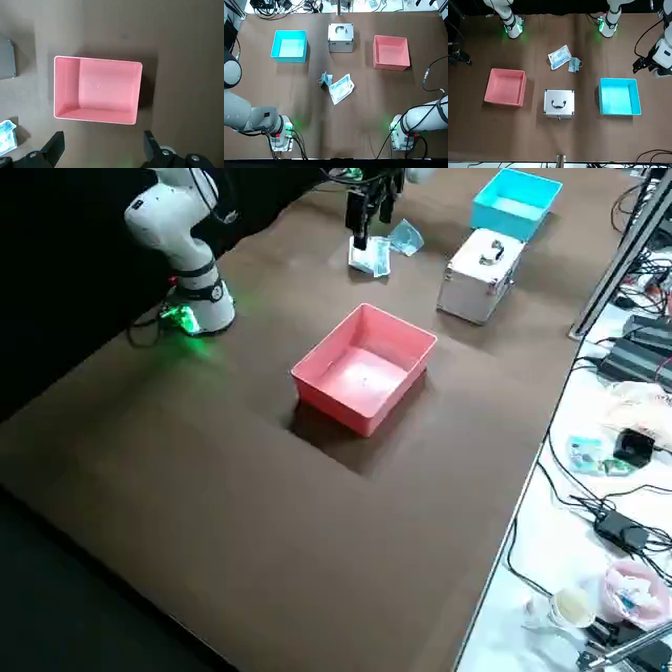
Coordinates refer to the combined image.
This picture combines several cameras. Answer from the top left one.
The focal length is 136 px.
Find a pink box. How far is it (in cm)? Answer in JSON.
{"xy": [97, 89], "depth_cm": 60.4}
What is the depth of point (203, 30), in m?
0.557
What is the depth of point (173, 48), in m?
0.572
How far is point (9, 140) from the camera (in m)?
0.640
